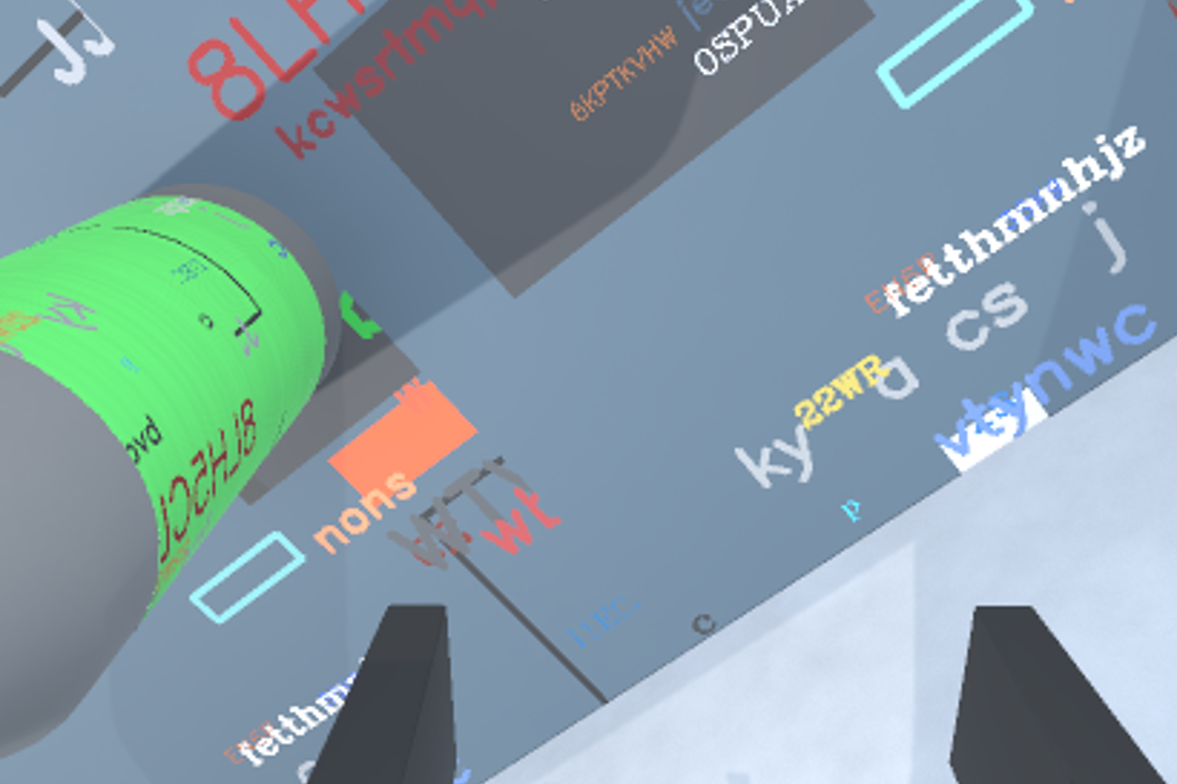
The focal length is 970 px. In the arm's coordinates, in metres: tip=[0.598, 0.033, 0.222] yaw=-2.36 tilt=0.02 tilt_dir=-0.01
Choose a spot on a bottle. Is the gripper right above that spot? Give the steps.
Bottle: pixel (78, 452)
Where the gripper would land: (661, 262)
Error right in the image ≈ -0.087 m
Error up in the image ≈ 0.003 m
Image right, in the arm's axes = (cos(yaw), sin(yaw)) = (cos(-2.36), sin(-2.36)) = (-0.710, -0.704)
Image up, in the arm's axes = (-sin(yaw), cos(yaw)) = (0.704, -0.710)
Move = error right × image right + error up × image up = -0.087 × (-0.710, -0.704) + 0.003 × (0.704, -0.710) = (0.064, 0.059) m
New position = tip + move = (0.598, 0.033) + (0.064, 0.059) = (0.662, 0.092) m
Length of the move = √(0.064² + 0.059²) = 0.087 m
Lined up (within 0.02 m)? 0.087 ≥ 0.02, so no
